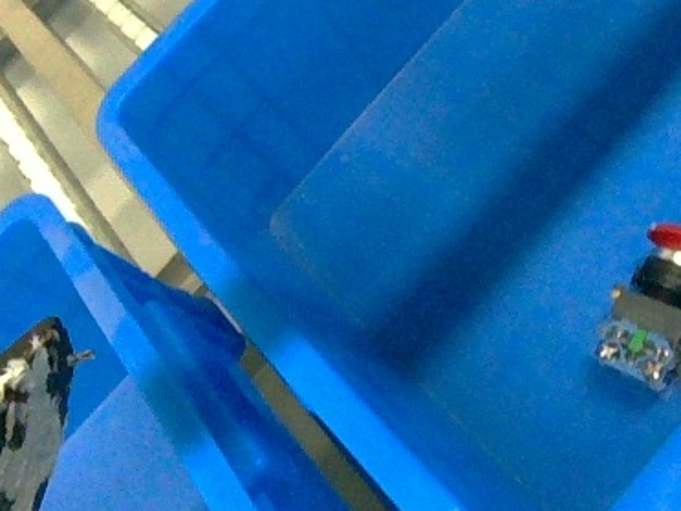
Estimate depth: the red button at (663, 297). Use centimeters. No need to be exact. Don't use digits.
Thirty-four centimetres
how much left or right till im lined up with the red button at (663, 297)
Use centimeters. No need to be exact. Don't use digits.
Fifteen centimetres right
